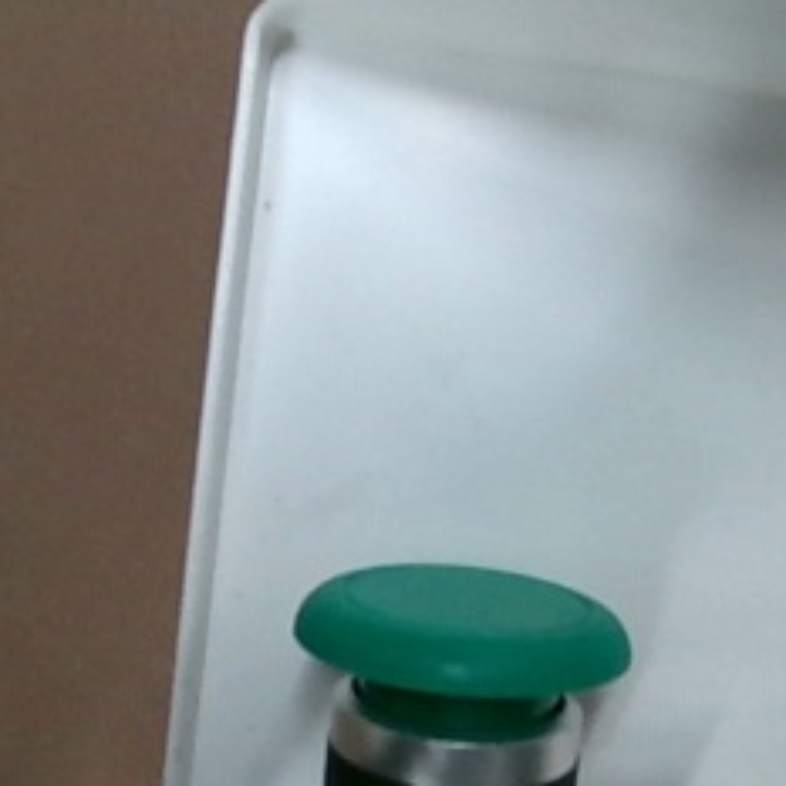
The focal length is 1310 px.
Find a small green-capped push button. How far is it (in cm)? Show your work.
Location: (457, 649)
Edges: (297, 636), (626, 669)
Apparent span = √((626 - 297)² + (669 - 636)²) = 331 px
Physical span ≈ 3.7 cm
Depth = focal length · physical span / apparent span = 1310 · 3.7 / 331 = 14.6 cm
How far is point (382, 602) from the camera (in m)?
0.15
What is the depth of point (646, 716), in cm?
18.0
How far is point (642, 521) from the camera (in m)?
0.18
